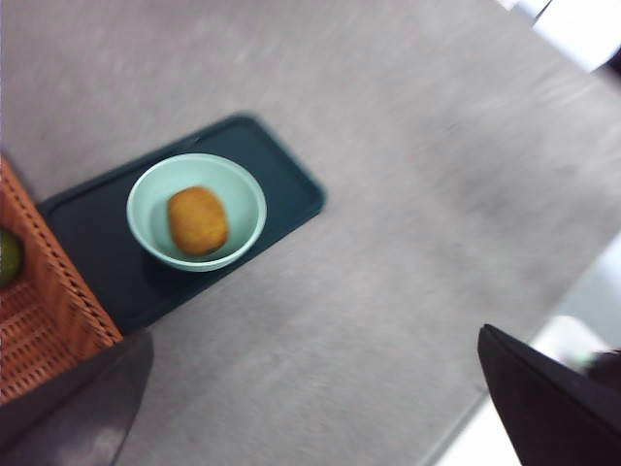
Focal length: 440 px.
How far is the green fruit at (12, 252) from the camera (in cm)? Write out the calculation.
Physical size ~ 4.0 cm
Edge pixels: (12, 233), (12, 282)
Size in the image = 282 - 233 = 49 px
Distance = focal length * physical size / size in the image = 440 * 4.0 / 49 = 35.9 cm
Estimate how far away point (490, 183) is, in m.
0.592
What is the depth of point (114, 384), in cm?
10.2
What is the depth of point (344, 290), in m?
0.470
